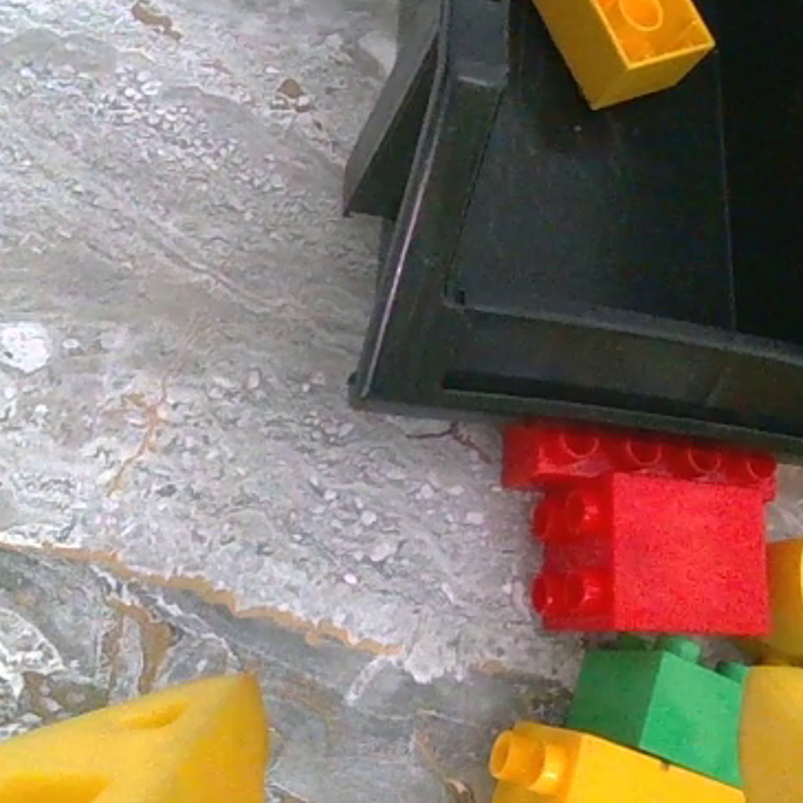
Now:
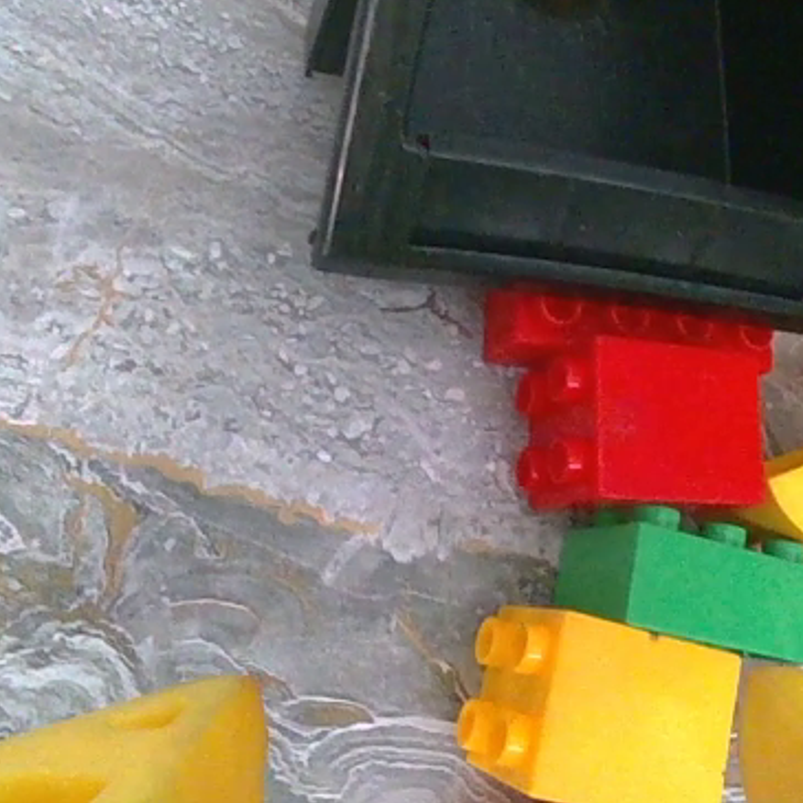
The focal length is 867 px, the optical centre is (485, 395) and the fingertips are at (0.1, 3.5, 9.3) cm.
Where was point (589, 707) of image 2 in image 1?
out of view
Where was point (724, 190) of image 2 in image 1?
[734, 338]
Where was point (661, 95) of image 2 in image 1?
[671, 237]
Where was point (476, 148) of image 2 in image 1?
[507, 299]
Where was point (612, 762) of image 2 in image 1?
out of view
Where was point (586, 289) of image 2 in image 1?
[603, 425]
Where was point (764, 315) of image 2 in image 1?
[768, 449]
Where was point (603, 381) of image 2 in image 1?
[619, 516]
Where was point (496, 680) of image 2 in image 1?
[507, 794]
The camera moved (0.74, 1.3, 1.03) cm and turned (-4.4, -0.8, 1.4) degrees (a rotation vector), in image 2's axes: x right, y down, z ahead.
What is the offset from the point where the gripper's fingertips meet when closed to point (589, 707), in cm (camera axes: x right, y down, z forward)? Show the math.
Match in image 1: out of view, so can't triangulate
Estimated depth ~ 15.1 cm
Right of the camera = (x - centre x) * depth / focal length = (589 - 485) * 15.1 / 867 = 1.8 cm
Down from the camera = (y - centre y) * depth / focal length = (707 - 395) * 15.1 / 867 = 5.4 cm
From the fingertips = (right, down, depth) - fingertips = (1.8, 5.4, 15.1) - (0.1, 3.5, 9.3) = (1.7, 1.9, 5.8) cm
Would closing now pinch that exact spot? no
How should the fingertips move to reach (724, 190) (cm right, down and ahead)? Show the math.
Match in image 1: (734, 338)
Lens distortion: small
With the camera's turn undone = (734, 338) rotated by (4.4, 0.8, -1.4) degrees = (747, 264)
Disparity in y = 264 - 190 = 74 px
Pixels from centre = 264 - 395 = -131 px
Depth = (focal length * move down - pixels from centre * move ahead) / disparity = (867 * 1.3 - (-131) * 1.03) / 74 = (1127.1 - (-134.93)) / 74 = 1262.03 / 74 = 17.1 cm
Right of the camera = (x - centre x) * depth / focal length = (724 - 485) * 17.1 / 867 = 4.7 cm
Down from the camera = (y - centre y) * depth / focal length = (190 - 395) * 17.1 / 867 = -4.0 cm
From the fingertips = (right, down, depth) - fingertips = (4.7, -4.0, 17.1) - (0.1, 3.5, 9.3) = (4.6, -7.5, 7.8) cm
Would closing now pinch that exact spot? no
